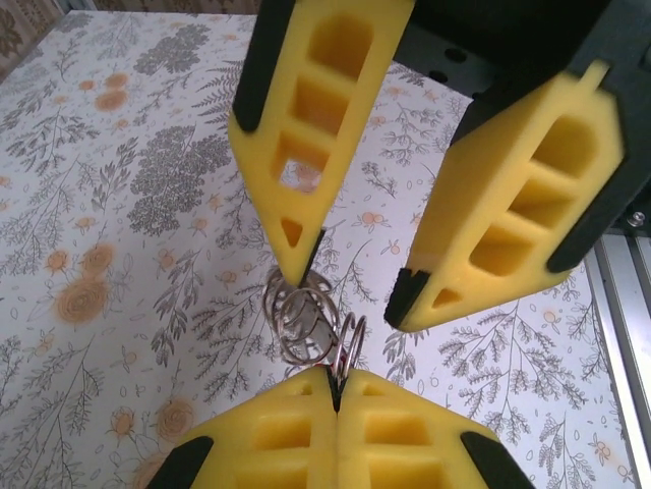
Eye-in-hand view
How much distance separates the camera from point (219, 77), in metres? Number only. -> 0.512
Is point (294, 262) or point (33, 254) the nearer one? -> point (294, 262)
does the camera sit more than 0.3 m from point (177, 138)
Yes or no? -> yes
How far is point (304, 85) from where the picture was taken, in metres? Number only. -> 0.076
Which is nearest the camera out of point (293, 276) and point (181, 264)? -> point (293, 276)
